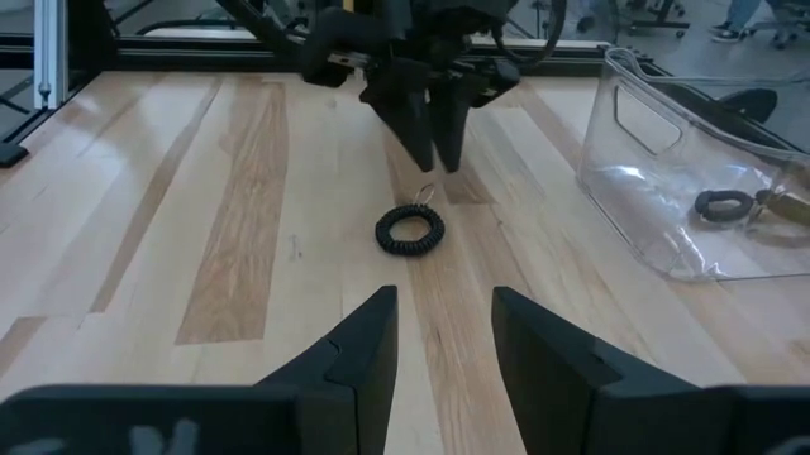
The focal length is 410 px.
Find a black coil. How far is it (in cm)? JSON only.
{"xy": [414, 210], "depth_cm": 30.8}
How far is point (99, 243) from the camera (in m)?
0.27
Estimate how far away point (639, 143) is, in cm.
27.7
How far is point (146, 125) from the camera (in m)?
0.39
